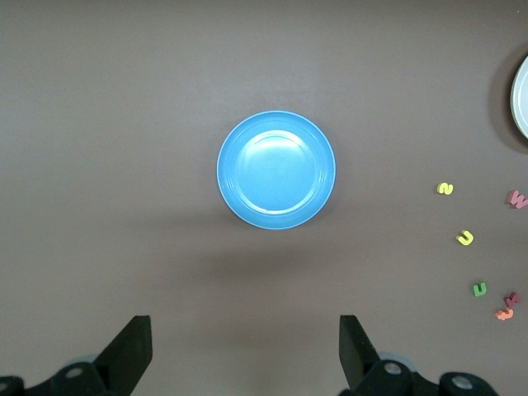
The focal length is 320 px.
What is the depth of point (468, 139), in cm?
56.2
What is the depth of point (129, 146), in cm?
53.5
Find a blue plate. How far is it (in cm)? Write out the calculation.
Location: (275, 168)
Edges: (217, 169), (335, 169)
Size in the image = 335 - 217 = 118 px
Real size ~ 19.6 cm
Depth = focal length * real size / size in the image = 320 * 19.6 / 118 = 53.2 cm
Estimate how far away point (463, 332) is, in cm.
62.1
